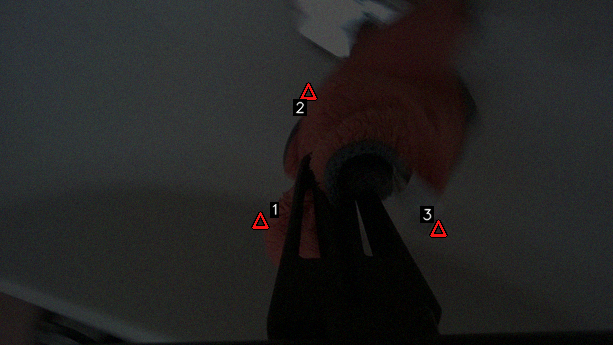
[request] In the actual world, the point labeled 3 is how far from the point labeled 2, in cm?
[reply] about 14.9 centimetres
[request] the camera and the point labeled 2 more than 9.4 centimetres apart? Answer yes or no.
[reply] yes
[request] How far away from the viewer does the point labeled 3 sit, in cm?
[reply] about 24.6 centimetres
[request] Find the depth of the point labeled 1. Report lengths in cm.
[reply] about 28.1 centimetres
